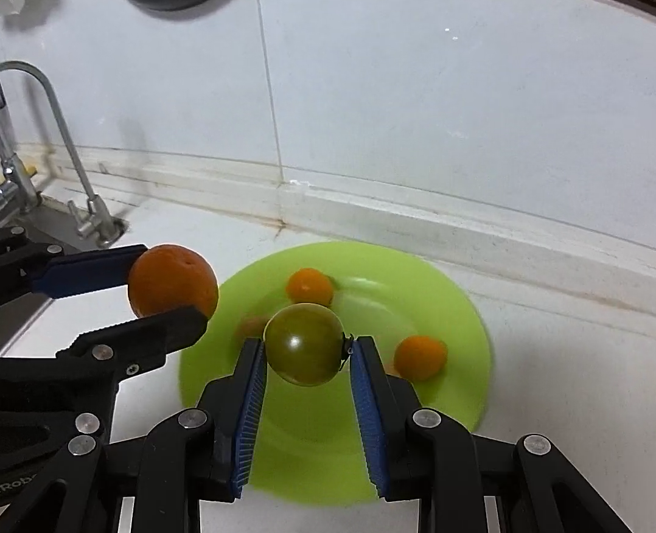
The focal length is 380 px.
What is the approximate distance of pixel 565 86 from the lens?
20.2cm

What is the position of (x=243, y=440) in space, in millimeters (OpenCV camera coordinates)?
(-19, 40, 78)

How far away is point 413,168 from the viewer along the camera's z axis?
302 mm

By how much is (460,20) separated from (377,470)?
26.1 cm

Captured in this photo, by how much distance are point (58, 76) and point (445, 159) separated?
0.532 metres

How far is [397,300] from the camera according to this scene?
0.293 m

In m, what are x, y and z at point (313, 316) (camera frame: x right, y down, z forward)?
(-0.005, 0.016, 0.121)

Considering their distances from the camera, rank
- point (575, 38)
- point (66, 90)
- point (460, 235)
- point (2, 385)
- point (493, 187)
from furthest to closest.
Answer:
point (66, 90) > point (460, 235) > point (493, 187) > point (575, 38) > point (2, 385)

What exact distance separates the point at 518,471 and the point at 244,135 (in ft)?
1.163

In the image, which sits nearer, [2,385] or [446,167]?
[2,385]

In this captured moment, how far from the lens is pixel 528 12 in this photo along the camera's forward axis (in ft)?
0.589

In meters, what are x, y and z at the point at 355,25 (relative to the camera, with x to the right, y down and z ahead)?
(0.023, -0.177, 0.236)

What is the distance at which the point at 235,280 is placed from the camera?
30.3cm

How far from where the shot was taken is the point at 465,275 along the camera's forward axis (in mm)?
320

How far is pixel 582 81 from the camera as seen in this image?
193 mm

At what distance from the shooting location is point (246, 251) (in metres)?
0.360

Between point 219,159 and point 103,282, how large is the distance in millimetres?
267

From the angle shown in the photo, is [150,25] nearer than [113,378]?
No

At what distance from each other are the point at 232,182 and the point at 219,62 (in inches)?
5.00

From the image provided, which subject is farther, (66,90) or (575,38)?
(66,90)

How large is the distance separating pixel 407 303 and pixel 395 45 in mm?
197

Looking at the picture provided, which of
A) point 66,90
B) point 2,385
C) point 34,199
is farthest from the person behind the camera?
point 34,199

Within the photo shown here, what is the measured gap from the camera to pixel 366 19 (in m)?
0.229
